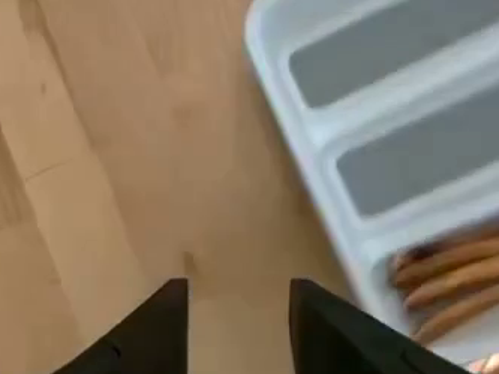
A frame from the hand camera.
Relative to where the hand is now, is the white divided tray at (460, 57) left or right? Right.
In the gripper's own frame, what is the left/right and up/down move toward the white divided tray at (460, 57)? 0.112m right; 0.045m up.
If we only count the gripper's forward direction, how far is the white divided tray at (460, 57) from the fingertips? About 0.138m.
